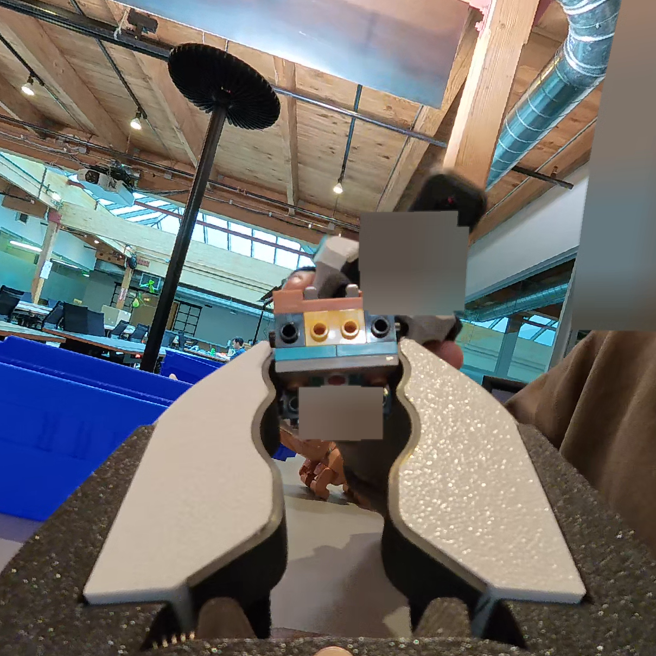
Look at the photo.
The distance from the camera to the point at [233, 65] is 5.1 ft.
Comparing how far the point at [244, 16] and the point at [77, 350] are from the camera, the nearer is the point at [244, 16].
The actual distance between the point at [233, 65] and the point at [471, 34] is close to 5.5 ft.
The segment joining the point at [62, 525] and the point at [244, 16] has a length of 8.5 ft.
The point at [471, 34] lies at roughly 8.5 ft from the camera.
